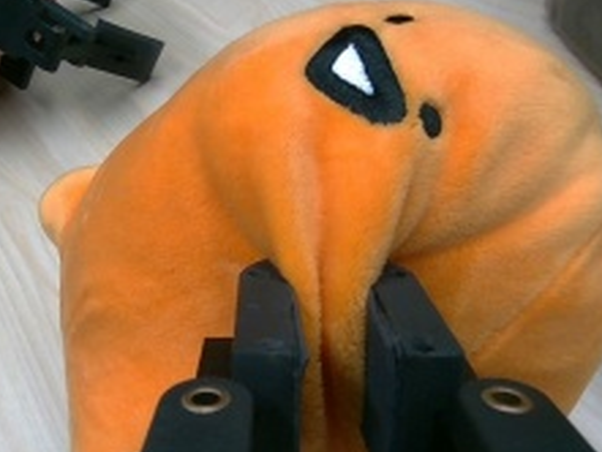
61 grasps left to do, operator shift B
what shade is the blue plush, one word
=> Orange
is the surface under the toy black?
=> No, it's a pale, light-coloured surface.
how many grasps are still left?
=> There are 61 grasps left.
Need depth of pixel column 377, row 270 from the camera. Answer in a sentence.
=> The distance from the camera to pixel column 377, row 270 is 9.1 cm.
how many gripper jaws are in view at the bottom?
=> two jaws
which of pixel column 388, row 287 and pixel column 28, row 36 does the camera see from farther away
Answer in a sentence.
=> Comparing pixel column 28, row 36 and pixel column 388, row 287, the more distant object is pixel column 28, row 36.
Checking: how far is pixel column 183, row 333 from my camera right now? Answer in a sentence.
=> Pixel column 183, row 333 appears at a camera distance of 10.5 cm.
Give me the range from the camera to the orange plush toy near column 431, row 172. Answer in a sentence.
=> Measured from the camera, the orange plush toy near column 431, row 172 is 9.5 cm away.
